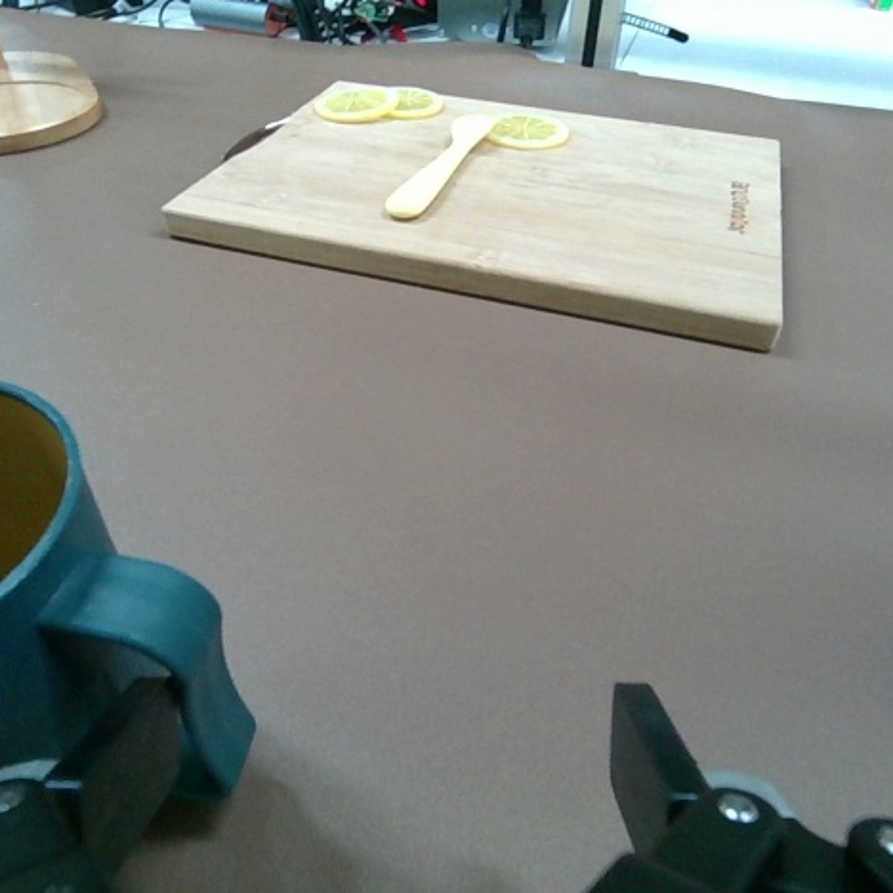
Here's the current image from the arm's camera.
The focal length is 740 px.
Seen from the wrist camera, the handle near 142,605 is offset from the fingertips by 0.05 meters left.
